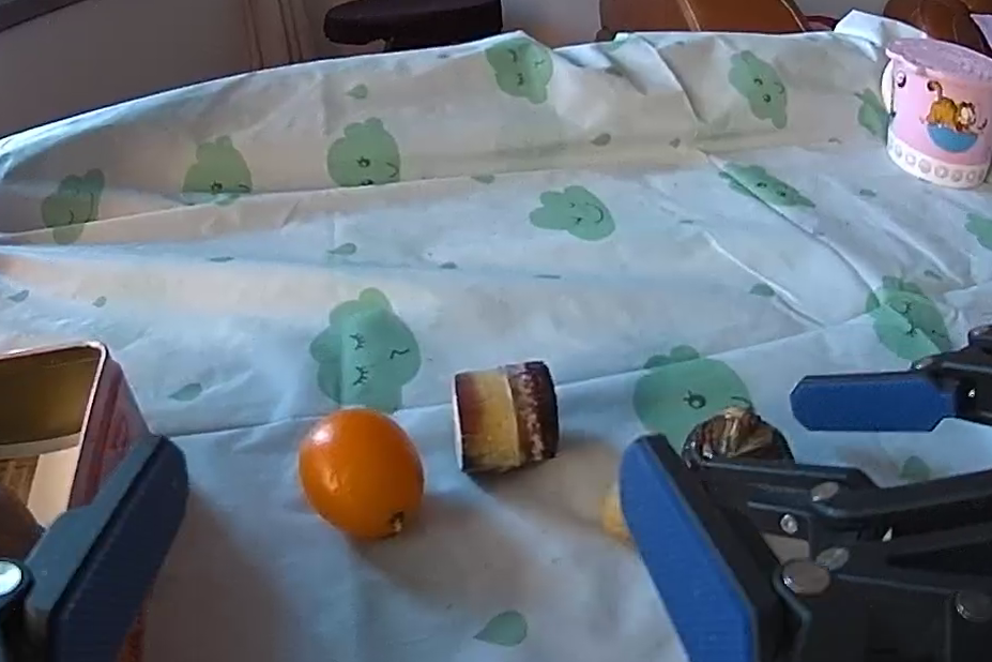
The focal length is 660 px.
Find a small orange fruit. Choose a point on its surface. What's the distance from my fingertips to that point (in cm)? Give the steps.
Where the fingertips would meet: pixel (398, 441), depth ≈ 13.1 cm
Small orange fruit: pixel (362, 472), depth ≈ 17.5 cm
Forward = object depth − fingertip depth = 17.5 − 13.1 = 4.4 cm
Right of the fingertips ≈ -1.0 cm
Down from the fingertips ≈ 2.1 cm
Distance = √(forward² + right² + down²) = √(4.4² + (-1.0)² + 2.1²) = 5.0 cm
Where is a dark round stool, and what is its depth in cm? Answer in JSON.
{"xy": [415, 18], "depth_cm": 191.6}
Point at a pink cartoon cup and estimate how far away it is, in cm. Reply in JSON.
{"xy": [944, 95], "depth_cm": 30.3}
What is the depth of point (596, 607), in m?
0.15
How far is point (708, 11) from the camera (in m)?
1.15
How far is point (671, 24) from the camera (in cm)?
127.2
